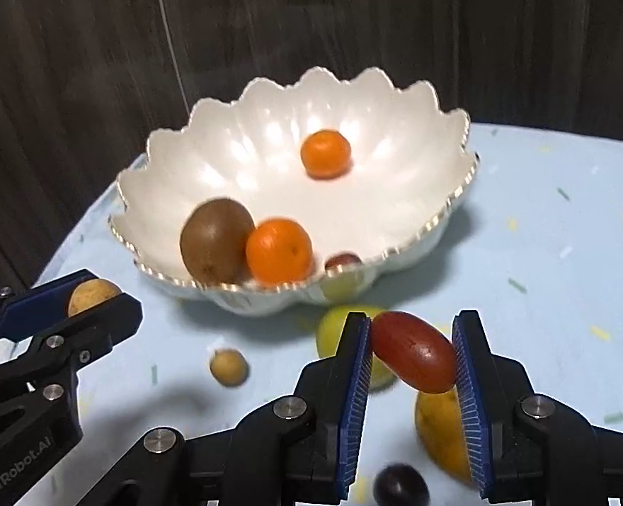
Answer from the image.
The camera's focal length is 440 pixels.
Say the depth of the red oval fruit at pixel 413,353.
about 10.9 cm
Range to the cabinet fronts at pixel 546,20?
about 42.1 cm
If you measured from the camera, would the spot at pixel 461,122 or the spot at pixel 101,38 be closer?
the spot at pixel 461,122
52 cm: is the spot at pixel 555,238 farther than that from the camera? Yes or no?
no
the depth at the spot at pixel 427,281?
about 29.0 cm
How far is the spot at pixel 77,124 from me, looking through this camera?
about 53.2 cm
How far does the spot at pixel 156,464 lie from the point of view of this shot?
about 6.6 cm
